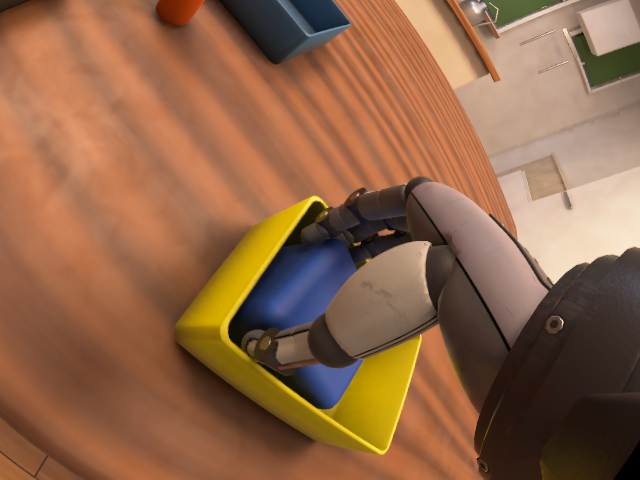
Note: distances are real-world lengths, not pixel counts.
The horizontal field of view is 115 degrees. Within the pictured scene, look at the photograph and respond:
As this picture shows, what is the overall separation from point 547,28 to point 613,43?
72.3cm

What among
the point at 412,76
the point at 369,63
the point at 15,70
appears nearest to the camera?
the point at 15,70

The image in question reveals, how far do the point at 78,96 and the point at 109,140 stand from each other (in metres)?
0.038

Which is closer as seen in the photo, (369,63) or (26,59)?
(26,59)

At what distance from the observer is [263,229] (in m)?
0.187

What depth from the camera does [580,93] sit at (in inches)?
94.01

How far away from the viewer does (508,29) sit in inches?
93.05

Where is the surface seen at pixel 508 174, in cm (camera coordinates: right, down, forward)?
(185.9, -64.6, 273.2)

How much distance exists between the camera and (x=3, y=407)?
80 mm

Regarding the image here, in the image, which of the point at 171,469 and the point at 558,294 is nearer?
the point at 558,294

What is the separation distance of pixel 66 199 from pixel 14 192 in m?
0.031

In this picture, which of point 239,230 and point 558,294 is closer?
point 558,294

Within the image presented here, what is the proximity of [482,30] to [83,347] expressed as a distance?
370.8 centimetres

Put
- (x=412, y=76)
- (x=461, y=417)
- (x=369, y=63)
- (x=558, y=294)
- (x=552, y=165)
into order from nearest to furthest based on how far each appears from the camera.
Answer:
1. (x=558, y=294)
2. (x=461, y=417)
3. (x=369, y=63)
4. (x=412, y=76)
5. (x=552, y=165)

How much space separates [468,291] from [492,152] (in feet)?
13.173

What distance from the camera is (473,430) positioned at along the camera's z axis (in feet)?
1.372

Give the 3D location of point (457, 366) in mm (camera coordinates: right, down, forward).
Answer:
(31, 29, 64)

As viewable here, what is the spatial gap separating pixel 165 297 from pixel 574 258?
7.239 feet

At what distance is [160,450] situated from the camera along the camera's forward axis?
0.130 meters

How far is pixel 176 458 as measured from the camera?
0.441 ft

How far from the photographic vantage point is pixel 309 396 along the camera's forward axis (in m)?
0.143

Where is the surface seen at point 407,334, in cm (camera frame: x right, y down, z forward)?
(2.3, 2.5, 8.1)

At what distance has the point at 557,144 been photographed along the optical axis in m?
2.683
